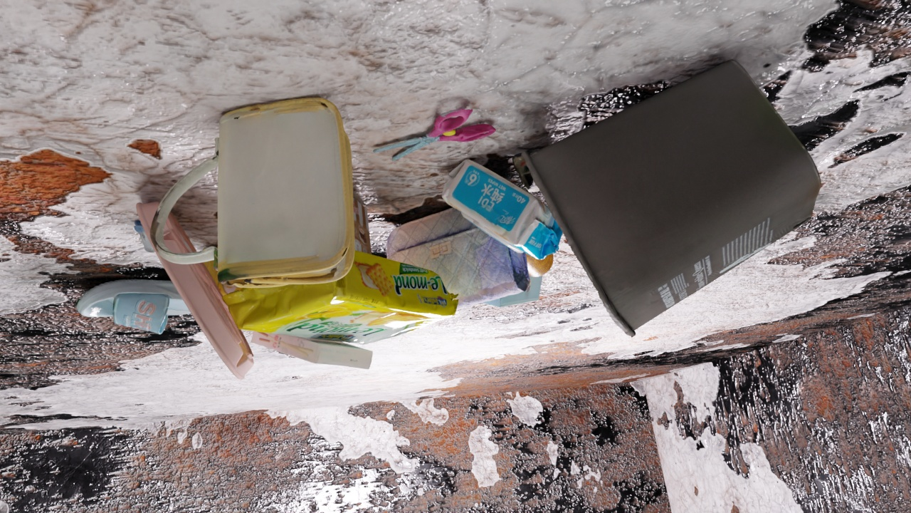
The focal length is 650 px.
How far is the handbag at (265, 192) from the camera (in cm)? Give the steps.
Endpoints: (151, 221), (355, 221)
Physical span ~ 18.5 cm
Apparent span = 355 - 151 = 204 px
Depth = focal length * physical span / apparent span = 650 * 18.5 / 204 = 58.9 cm
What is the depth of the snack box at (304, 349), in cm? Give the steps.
Endpoints: (252, 342), (372, 359)
Physical span ~ 15.7 cm
Apparent span = sqrt((372 - 252)**2 + (359 - 342)**2) = 121 px
Depth = focal length * physical span / apparent span = 650 * 15.7 / 121 = 84.3 cm
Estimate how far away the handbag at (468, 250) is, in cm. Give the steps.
Endpoints: (403, 224), (517, 296)
Physical span ~ 18.1 cm
Apparent span = sqrt((517 - 403)**2 + (296 - 224)**2) = 135 px
Depth = focal length * physical span / apparent span = 650 * 18.1 / 135 = 87.1 cm
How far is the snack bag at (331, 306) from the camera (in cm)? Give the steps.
Endpoints: (247, 330), (434, 272)
Physical span ~ 22.8 cm
Apparent span = sqrt((434 - 247)**2 + (330 - 272)**2) = 196 px
Depth = focal length * physical span / apparent span = 650 * 22.8 / 196 = 75.6 cm
